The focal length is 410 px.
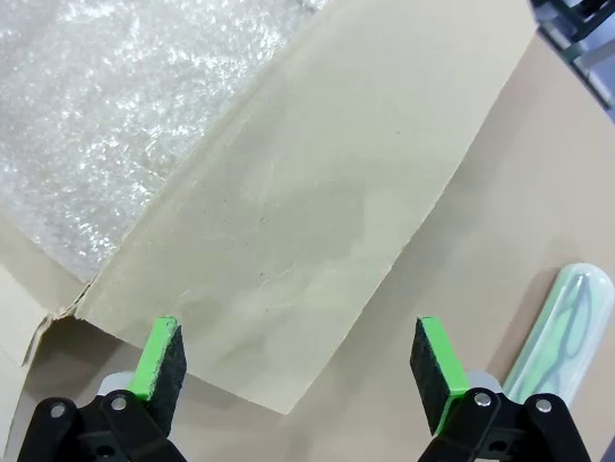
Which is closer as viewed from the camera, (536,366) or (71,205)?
(71,205)

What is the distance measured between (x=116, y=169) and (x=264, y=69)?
12.1cm

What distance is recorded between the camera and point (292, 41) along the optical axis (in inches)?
6.12

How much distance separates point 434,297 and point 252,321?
13.9 cm

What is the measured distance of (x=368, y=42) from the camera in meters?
0.173

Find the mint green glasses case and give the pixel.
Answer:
(565, 330)

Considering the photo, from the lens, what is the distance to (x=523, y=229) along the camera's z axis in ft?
0.932

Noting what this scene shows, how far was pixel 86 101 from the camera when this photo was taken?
219 mm

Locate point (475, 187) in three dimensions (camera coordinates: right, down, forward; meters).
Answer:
(0.121, -0.031, 0.277)

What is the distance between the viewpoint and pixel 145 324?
149 mm

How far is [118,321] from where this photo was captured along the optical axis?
0.141m

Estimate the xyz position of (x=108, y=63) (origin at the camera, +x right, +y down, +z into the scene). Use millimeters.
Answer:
(-128, -105, 223)

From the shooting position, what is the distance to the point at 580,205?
11.81 inches

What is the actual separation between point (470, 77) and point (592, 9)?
1.809m

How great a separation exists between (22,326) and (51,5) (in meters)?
0.229

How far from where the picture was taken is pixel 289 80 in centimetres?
15.7

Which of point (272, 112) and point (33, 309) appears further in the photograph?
point (272, 112)
